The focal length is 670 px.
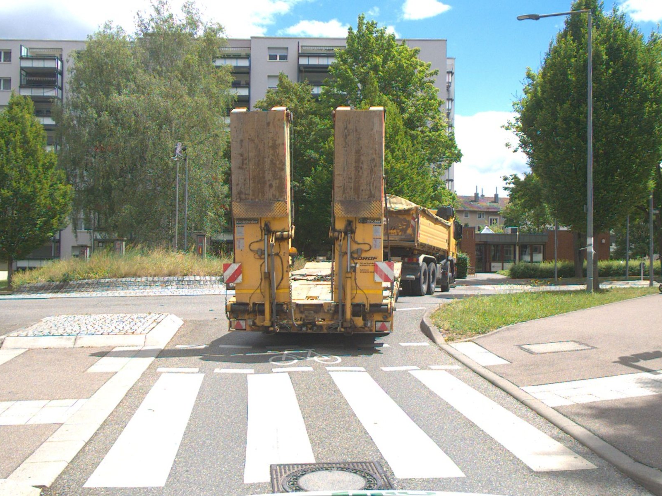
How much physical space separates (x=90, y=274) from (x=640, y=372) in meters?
19.2

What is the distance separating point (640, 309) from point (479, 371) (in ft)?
27.0

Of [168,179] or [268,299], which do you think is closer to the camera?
[268,299]

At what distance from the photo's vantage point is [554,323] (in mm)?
11904

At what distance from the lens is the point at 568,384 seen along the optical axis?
720cm

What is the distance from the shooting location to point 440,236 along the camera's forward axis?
77.1 feet

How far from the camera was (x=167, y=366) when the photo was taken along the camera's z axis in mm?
8644

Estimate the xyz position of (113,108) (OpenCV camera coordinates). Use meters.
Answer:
(-15.49, -9.44, 47.88)

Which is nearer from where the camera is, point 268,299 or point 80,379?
point 80,379

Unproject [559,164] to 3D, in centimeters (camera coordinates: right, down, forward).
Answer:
(759, -266, 2198)

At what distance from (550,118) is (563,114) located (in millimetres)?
708

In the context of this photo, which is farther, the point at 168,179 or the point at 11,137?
the point at 168,179

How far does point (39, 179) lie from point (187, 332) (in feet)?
97.9

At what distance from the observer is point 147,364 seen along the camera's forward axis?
342 inches

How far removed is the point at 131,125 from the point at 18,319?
112 feet

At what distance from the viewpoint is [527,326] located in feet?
38.2

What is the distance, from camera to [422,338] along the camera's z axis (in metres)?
11.3

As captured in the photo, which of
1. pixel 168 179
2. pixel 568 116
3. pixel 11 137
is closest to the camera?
pixel 568 116

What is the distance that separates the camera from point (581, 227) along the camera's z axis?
22.7 meters

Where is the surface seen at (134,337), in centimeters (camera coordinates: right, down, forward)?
(-298, 130, 1023)

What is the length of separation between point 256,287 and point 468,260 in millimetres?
39916

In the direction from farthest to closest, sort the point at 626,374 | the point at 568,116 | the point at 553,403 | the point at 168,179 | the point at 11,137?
the point at 168,179 > the point at 11,137 > the point at 568,116 > the point at 626,374 > the point at 553,403

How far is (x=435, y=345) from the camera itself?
418 inches
